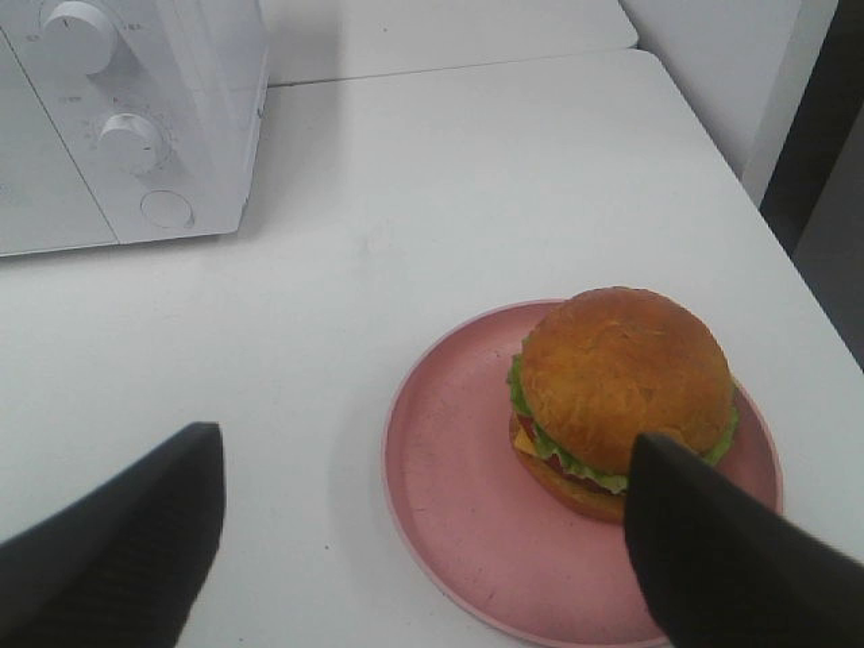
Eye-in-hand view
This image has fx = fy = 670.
<question>In the camera frame (x forward, y left, z up), what are the coordinates of the round white button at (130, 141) if the origin is placed at the point where the gripper's fingertips meet? Use m.</question>
<answer>(0.321, 0.196, 0.135)</answer>
<question>Measured from the gripper fingertips, where does the burger sit? Use m and the camera axes x forward, y left, z up, and give x, y, z.</question>
<answer>(0.190, -0.086, 0.002)</answer>
